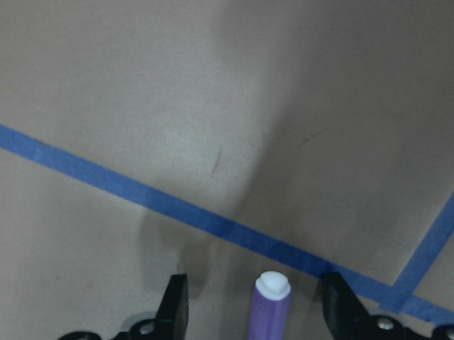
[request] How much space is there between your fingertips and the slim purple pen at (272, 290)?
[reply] Roughly 21 mm.
